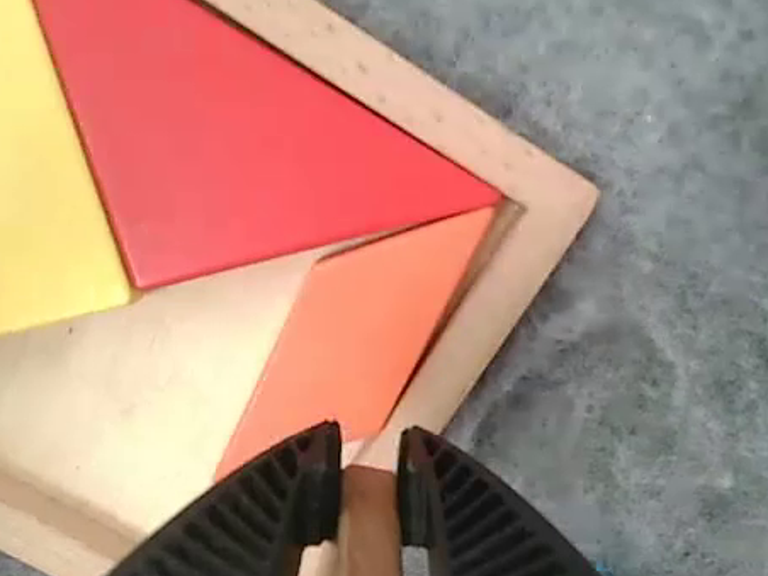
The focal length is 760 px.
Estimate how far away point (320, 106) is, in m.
0.131
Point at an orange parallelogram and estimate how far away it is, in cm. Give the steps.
Location: (367, 328)
Edges: (290, 313), (415, 371)
Apparent span = sqrt((415 - 290)^2 + (371 - 313)^2) = 138 px
Physical span ≈ 2.6 cm
Distance from the camera = focal length * physical span / apparent span = 760 * 2.6 / 138 = 14.3 cm
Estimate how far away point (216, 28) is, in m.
0.128
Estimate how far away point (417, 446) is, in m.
0.125
